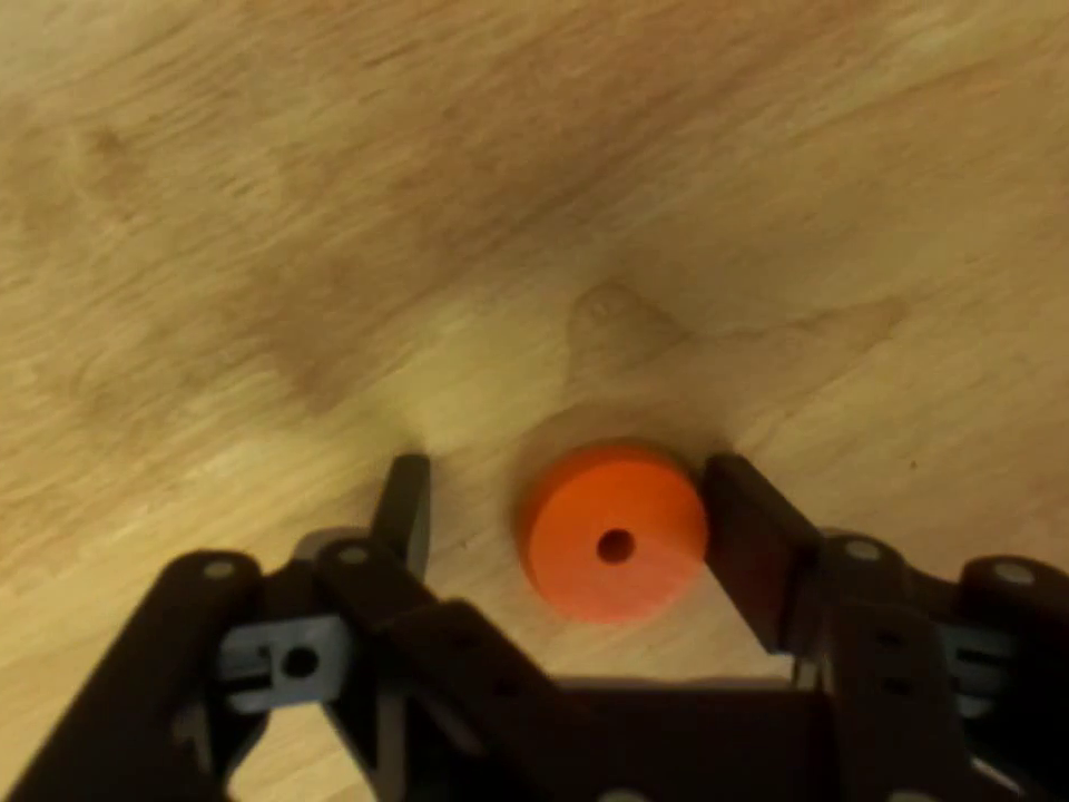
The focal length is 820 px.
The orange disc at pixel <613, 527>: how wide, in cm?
3.6 cm

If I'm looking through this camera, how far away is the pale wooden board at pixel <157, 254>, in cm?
15.1 cm

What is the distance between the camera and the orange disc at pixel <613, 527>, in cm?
15.9 cm

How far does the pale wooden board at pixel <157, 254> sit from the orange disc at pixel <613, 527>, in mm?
101 mm

